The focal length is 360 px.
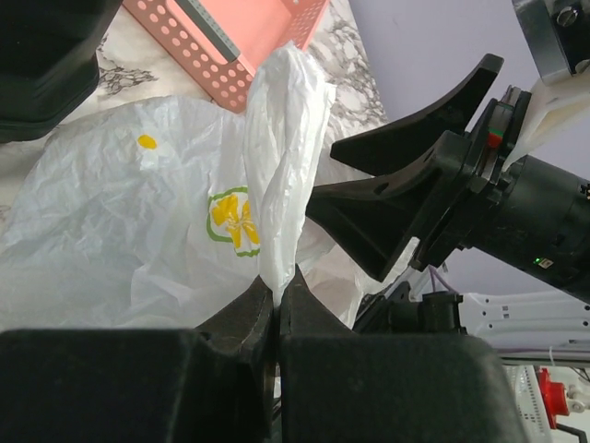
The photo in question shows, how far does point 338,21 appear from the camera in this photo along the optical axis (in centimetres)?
73.1

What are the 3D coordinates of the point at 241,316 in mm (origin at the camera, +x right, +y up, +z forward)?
(-14, -23, 91)

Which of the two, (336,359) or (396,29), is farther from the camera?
(396,29)

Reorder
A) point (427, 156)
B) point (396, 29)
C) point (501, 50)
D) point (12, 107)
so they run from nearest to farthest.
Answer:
point (427, 156) < point (12, 107) < point (501, 50) < point (396, 29)

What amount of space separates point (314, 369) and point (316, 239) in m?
0.198

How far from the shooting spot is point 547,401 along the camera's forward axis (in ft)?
3.828

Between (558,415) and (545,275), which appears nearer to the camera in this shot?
(545,275)

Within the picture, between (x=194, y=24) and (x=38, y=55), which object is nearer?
(x=38, y=55)

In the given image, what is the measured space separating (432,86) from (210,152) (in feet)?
2.211

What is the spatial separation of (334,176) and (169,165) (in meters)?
0.116

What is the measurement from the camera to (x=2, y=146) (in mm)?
275

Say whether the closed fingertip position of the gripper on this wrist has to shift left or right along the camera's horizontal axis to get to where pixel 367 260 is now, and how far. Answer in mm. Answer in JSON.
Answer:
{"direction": "right", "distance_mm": 48}

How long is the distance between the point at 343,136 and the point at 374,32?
31.7 cm

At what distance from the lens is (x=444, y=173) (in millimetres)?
148

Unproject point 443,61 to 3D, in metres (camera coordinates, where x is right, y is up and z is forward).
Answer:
(0.303, 0.340, 0.740)

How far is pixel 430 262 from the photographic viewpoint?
8.09 inches

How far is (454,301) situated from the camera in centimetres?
54.7

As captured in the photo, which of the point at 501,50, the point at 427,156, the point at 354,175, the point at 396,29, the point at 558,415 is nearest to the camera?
the point at 427,156

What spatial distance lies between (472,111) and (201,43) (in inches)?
11.45

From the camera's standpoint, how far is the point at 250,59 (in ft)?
1.652

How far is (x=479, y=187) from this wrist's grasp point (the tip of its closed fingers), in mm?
91

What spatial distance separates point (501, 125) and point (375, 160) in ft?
0.338

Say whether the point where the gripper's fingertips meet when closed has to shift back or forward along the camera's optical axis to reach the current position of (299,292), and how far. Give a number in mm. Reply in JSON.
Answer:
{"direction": "back", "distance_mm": 38}

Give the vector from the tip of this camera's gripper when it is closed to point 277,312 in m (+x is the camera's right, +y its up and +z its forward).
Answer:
(0.001, -0.005, -0.049)

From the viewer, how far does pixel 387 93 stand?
0.823 m

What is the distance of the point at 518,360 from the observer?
801 mm

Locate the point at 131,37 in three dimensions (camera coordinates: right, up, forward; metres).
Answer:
(-0.174, 0.198, 0.375)
